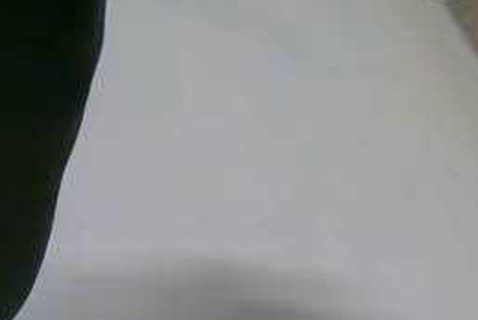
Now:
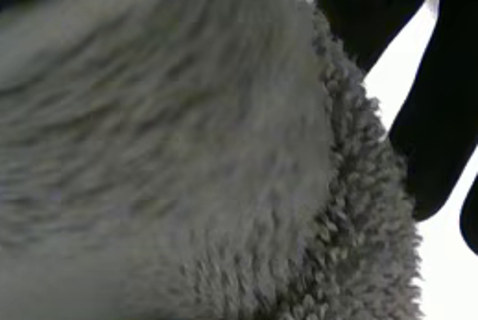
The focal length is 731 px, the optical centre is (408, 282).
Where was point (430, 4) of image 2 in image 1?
out of view
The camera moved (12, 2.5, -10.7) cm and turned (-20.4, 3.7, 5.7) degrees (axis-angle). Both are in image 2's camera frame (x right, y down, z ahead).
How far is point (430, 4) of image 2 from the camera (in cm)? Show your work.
In image 1: out of view, so can't triangulate
Depth ≈ 74.5 cm
